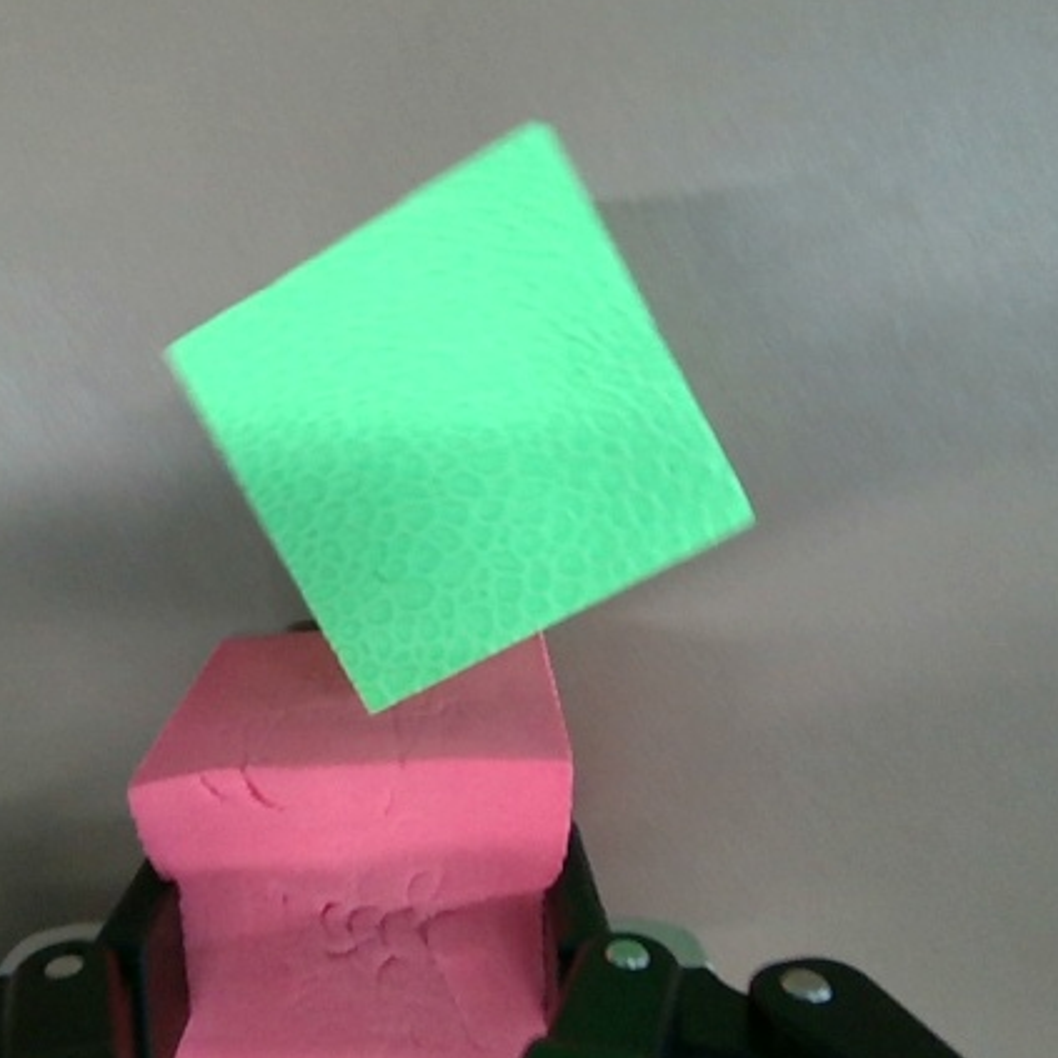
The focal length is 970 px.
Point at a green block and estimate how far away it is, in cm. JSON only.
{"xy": [453, 416], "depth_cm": 12.8}
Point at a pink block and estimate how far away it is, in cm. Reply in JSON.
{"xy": [363, 861], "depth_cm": 13.4}
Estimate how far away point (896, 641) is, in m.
0.187
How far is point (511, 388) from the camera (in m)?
0.127
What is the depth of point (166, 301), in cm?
19.7
